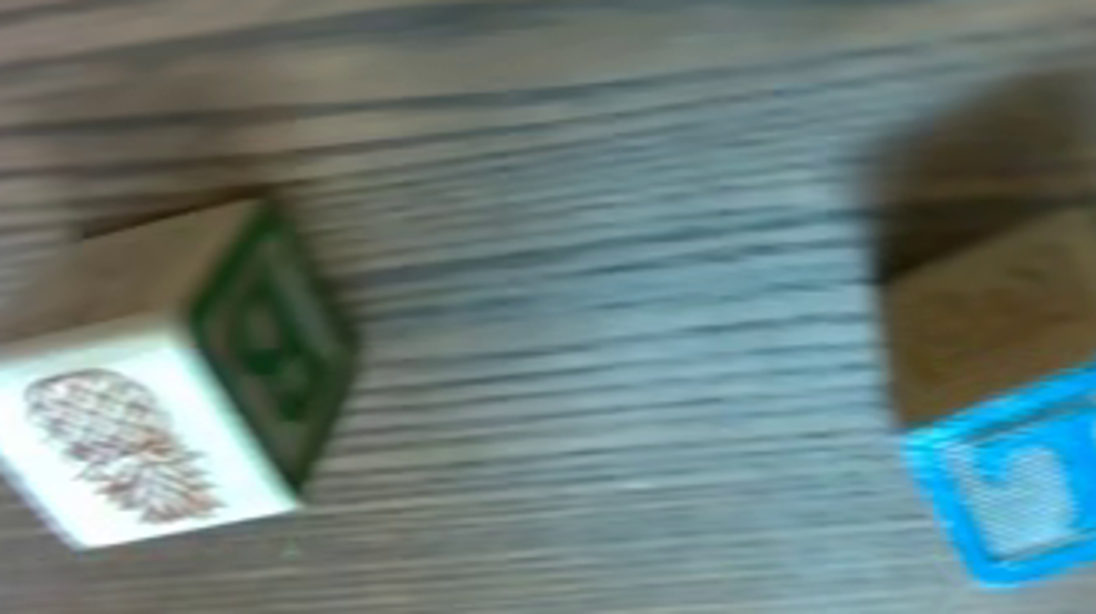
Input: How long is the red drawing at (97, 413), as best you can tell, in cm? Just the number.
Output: 2.3
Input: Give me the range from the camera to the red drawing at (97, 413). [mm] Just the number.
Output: 120
